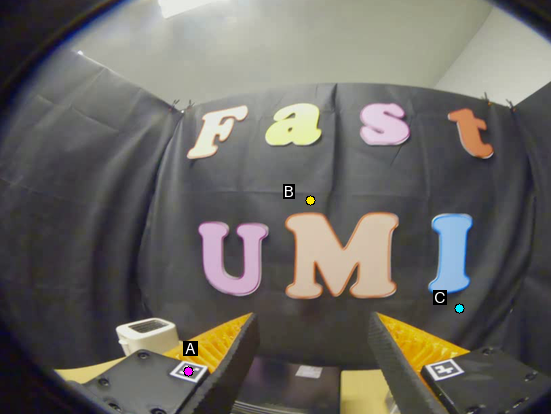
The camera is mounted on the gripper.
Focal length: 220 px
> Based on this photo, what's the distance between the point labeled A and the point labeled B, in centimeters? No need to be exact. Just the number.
70
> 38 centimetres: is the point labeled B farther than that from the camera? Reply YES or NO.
YES
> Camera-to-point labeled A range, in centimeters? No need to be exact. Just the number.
6
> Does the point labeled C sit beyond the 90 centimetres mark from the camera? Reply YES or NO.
NO
